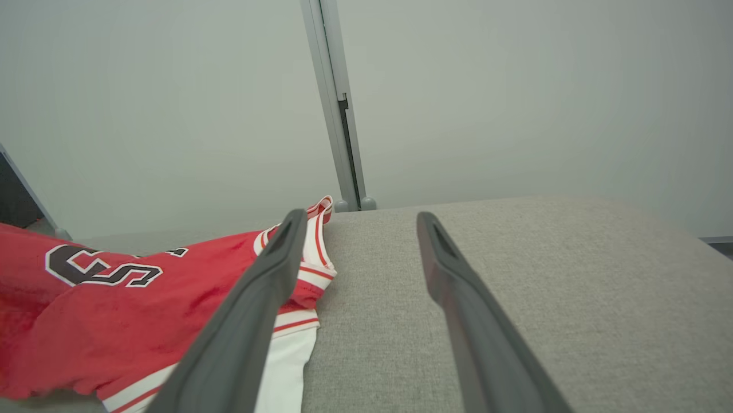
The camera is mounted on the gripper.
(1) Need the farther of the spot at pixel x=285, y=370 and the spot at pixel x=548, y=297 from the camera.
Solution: The spot at pixel x=548, y=297
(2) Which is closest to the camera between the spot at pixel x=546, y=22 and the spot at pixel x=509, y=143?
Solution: The spot at pixel x=546, y=22
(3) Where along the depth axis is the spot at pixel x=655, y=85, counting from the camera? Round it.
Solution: Approximately 20 inches
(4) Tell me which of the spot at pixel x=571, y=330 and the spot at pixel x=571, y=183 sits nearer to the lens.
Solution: The spot at pixel x=571, y=330
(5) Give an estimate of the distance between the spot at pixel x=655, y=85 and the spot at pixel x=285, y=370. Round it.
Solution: Approximately 31 inches
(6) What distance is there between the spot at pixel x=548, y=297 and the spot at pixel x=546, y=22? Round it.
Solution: Approximately 20 inches
